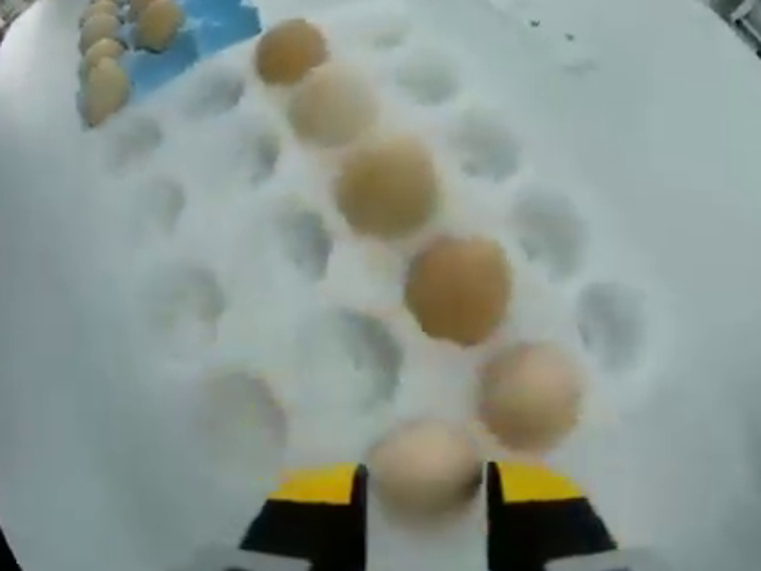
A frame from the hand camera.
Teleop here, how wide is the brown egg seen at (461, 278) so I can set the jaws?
38 mm
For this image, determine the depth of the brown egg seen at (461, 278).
133 mm
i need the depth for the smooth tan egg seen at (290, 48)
159 mm
